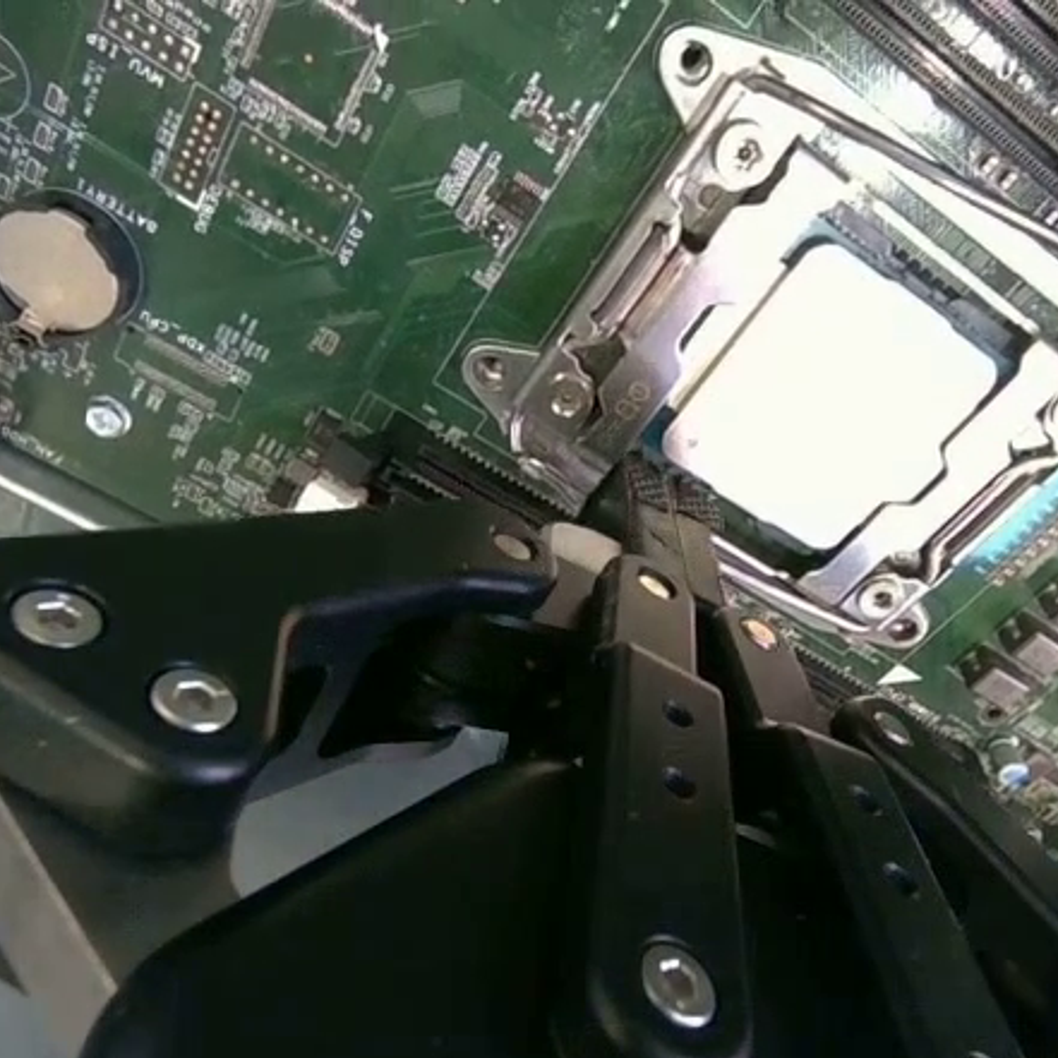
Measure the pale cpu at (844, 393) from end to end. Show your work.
Physical size: about 4.3 cm
Edges: (754, 512), (918, 299)
Size in the image = sqrt((918 - 754)^2 + (512 - 299)^2) = 269 px
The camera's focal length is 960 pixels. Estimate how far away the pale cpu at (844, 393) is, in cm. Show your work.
Depth = focal length * physical size / size in the image = 960 * 4.3 / 269 = 15.3 cm
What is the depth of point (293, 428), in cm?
16.8
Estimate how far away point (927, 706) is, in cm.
19.6
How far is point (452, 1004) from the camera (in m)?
0.062
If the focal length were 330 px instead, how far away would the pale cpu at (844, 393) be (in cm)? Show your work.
Depth = focal length * physical size / size in the image = 330 * 4.3 / 269 = 5.3 cm
